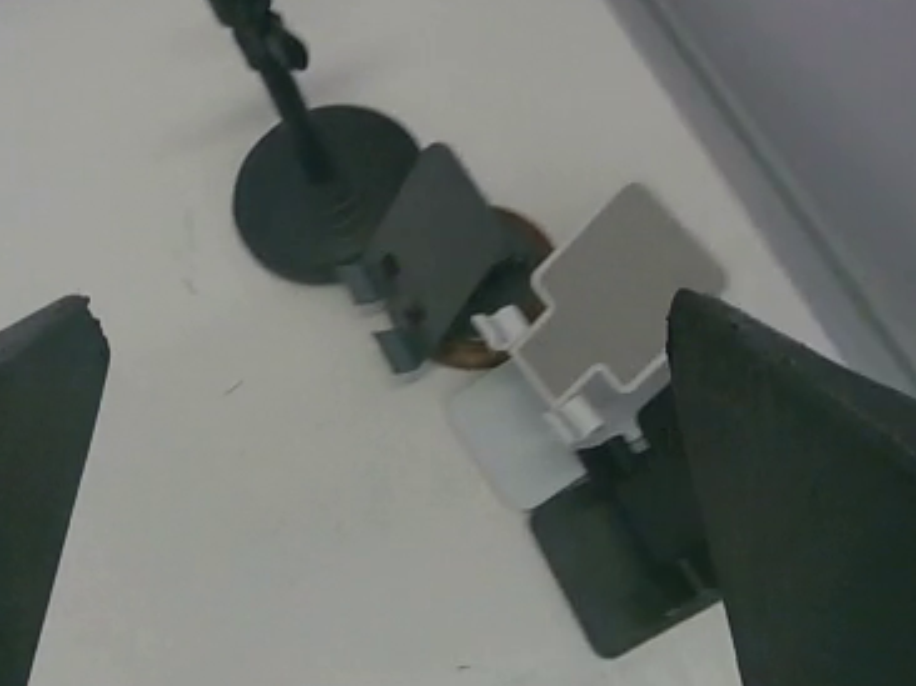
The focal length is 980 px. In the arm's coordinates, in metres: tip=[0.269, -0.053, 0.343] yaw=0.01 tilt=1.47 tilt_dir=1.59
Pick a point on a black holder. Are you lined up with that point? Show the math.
Black holder: at (321, 181)
Where the gripper would land if lowered vertically: (507, 653)
Error right in the picture ≈ -0.084 m
Error up in the picture ≈ 0.235 m
Picture right, in the arm's axes = (cos(yaw), sin(yaw)) = (cos(0.01), sin(0.01)) = (1.000, 0.010)
Picture up, in the arm's axes = (-sin(yaw), cos(yaw)) = (-0.010, 1.000)
Move = error right × picture right + error up × picture up = -0.084 × (1.000, 0.010) + 0.235 × (-0.010, 1.000) = (-0.086, 0.234) m
Target = tip + move = (0.269, -0.053) + (-0.086, 0.234) = (0.183, 0.181) m
Length of the move = √((-0.086)² + 0.234²) = 0.249 m
Lined up (within 0.02 m)? 0.249 ≥ 0.02, so no
